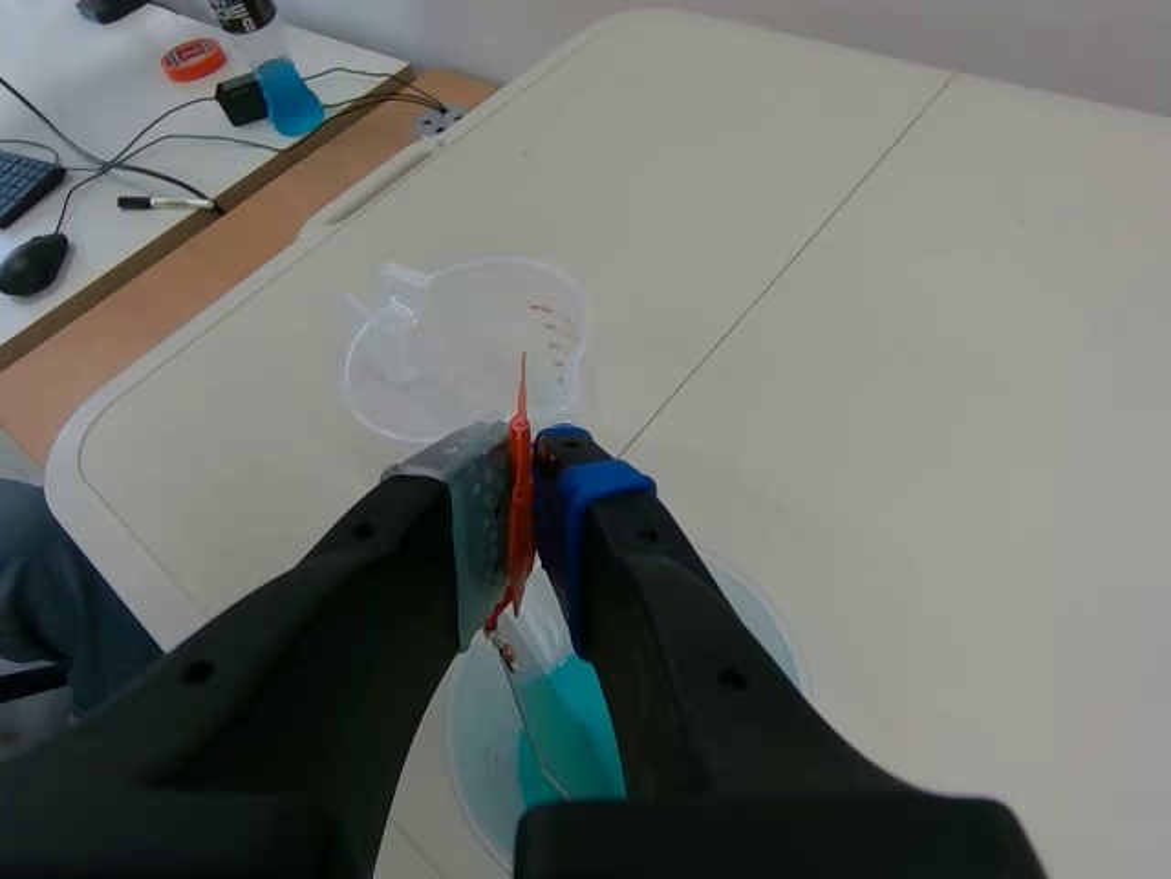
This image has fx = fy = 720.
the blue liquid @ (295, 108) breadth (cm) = 6
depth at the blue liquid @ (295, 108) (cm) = 94
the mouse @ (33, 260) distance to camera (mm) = 829
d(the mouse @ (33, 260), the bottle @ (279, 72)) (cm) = 37
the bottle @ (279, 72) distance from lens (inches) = 36
